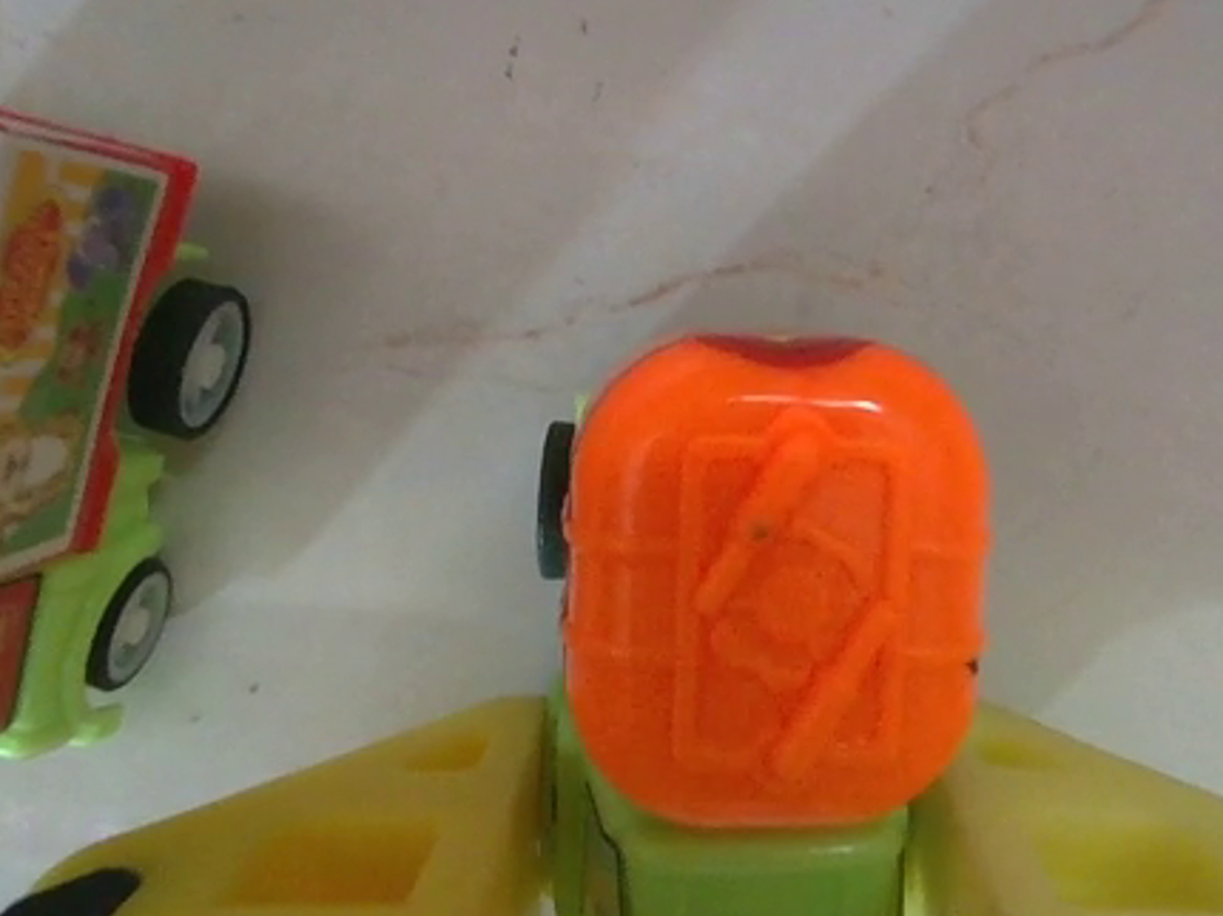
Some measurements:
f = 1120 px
If image x increased to the left instead, would the x of the orange-topped toy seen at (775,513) minus the x of the truck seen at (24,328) be negative or positive?
negative
Which direction would be a mistaken instruction for sliding from the orange-topped toy over to the truck in this image, left or right?
right
